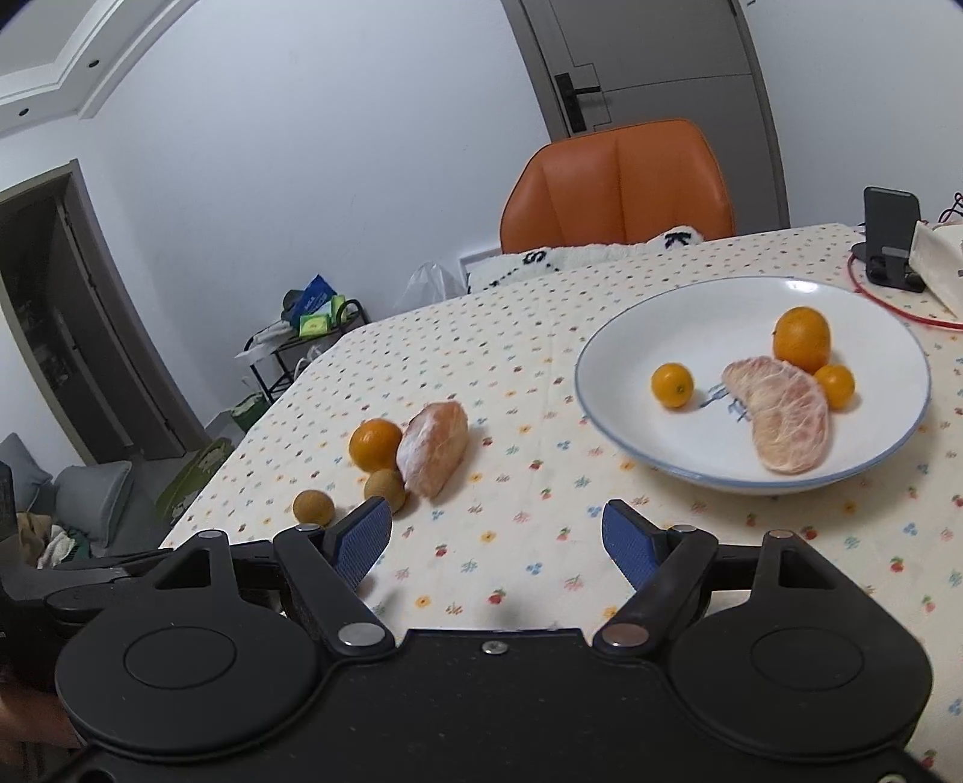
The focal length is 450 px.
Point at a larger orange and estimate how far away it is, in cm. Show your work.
Position in the image: (372, 447)
Edges: (368, 472), (380, 419)
Span in pixels = √((380 - 368)² + (472 - 419)²) = 54 px
Physical span ≈ 3.7 cm
Distance from the camera = focal length · physical span / span in pixels = 450 · 3.7 / 54 = 30.8 cm
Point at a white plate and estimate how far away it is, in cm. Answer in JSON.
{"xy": [703, 327], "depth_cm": 29.3}
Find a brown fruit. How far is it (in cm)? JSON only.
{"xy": [312, 506], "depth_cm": 26.2}
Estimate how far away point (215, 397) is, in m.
2.508
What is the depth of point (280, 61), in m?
1.390
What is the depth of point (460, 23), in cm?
126.6
